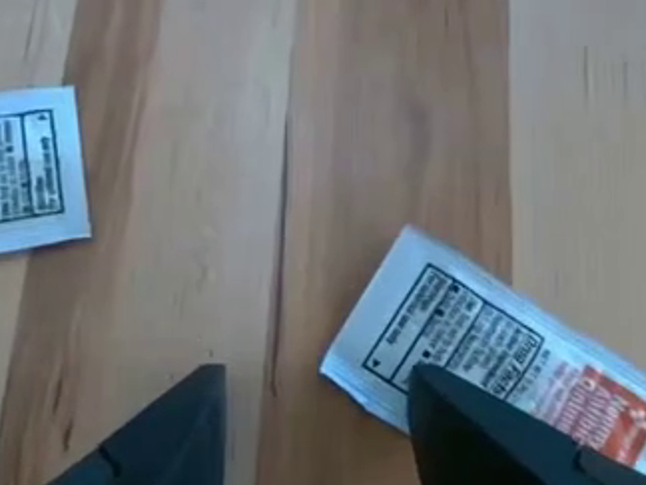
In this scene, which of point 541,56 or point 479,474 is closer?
point 479,474

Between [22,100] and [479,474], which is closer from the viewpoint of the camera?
[479,474]

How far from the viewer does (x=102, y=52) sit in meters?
0.12

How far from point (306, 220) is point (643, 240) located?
0.06 metres

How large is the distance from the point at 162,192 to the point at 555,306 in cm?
7.5

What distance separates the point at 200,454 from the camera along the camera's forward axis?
7.9 cm

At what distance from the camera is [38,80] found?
0.12 m

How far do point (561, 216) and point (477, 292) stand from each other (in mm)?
23

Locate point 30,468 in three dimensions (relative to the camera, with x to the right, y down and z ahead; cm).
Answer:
(-4.9, 3.8, 10.1)

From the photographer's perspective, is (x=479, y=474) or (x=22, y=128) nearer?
(x=479, y=474)

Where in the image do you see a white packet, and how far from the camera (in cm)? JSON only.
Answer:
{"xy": [513, 368], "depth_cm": 11.6}

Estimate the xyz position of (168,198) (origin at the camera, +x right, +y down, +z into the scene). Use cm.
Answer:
(-2.9, -0.8, 11.8)

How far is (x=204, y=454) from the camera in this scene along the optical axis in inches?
3.22

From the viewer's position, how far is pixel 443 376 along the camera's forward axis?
0.10 meters

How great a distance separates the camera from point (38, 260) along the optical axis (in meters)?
0.11

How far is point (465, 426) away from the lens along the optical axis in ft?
0.27

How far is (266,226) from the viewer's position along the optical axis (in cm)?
11.9

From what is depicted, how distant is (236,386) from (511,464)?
0.171 feet
